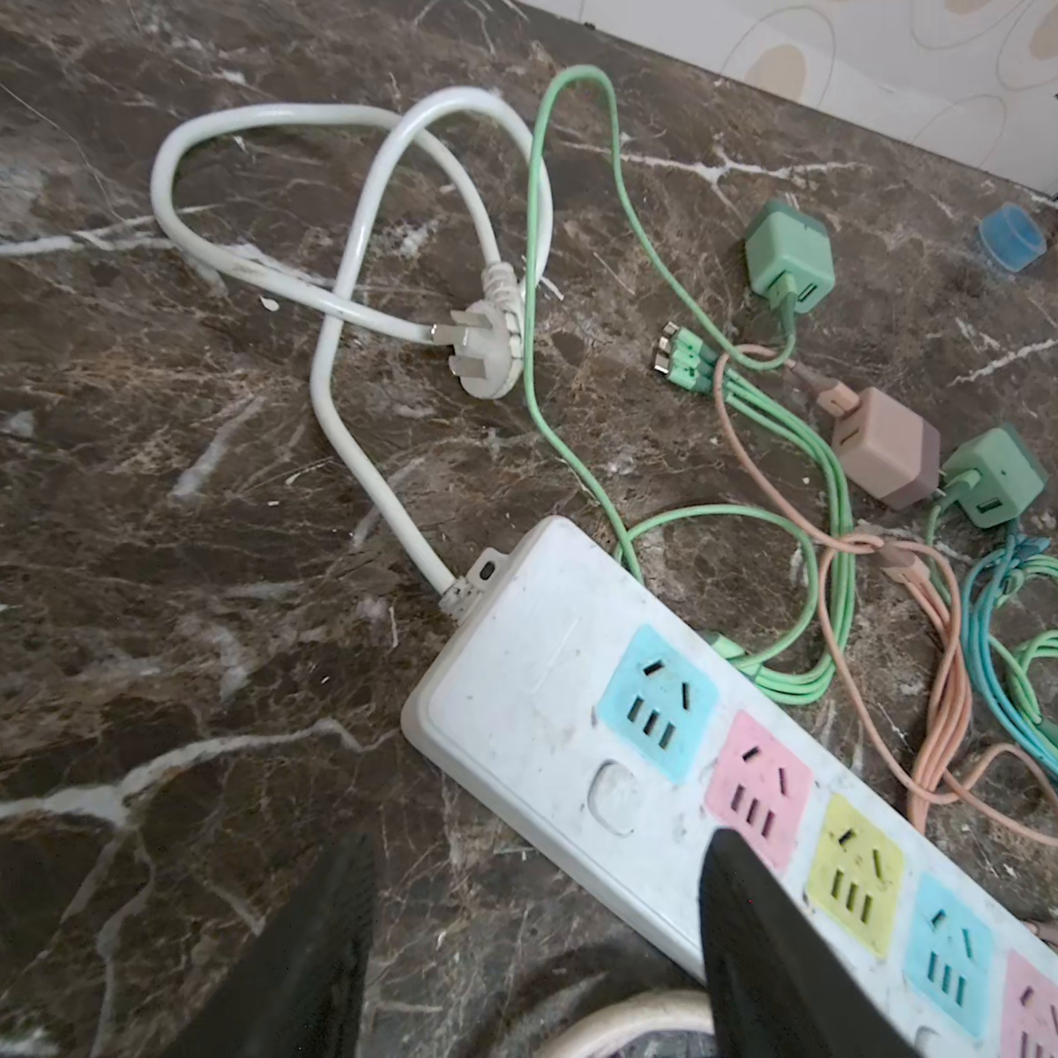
Would pulling the green charger at (786, 249) to the right bring it closer to the centre of the photo? No.
To move the pinkish-brown charger at (890, 443) off the picture by the shortest route, should it be slid right or left? Right.
To approach the pinkish-brown charger at (890, 443), should a gripper at the image's centre head left or right in the picture? Right.
